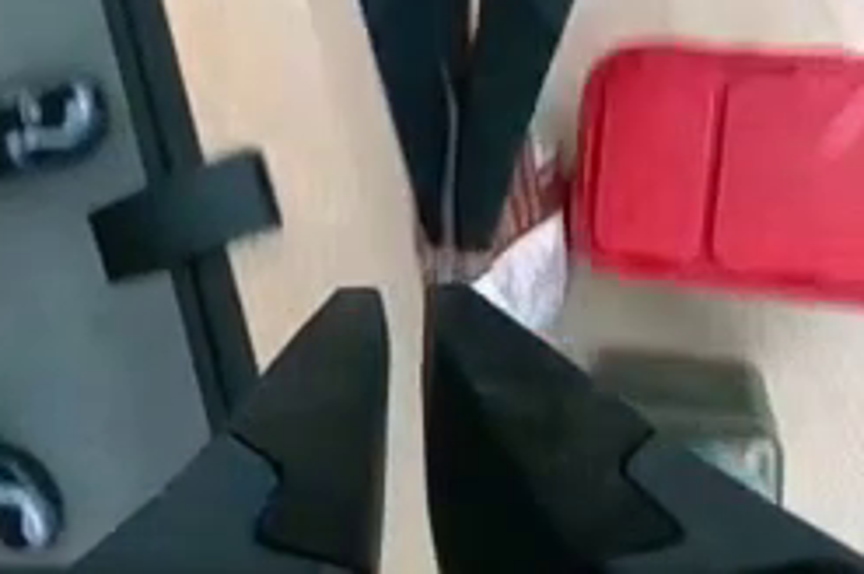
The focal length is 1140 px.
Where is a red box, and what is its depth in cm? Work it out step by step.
Position in the image: (757, 169)
Opposite edges: (737, 291), (766, 47)
Apparent size = sqrt((766 - 737)^2 + (291 - 47)^2) = 246 px
Actual size: about 4.7 cm
Distance = focal length * actual size / apparent size = 1140 * 4.7 / 246 = 21.8 cm
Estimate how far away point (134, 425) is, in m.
1.255
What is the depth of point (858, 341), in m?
0.279
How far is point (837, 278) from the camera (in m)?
0.209
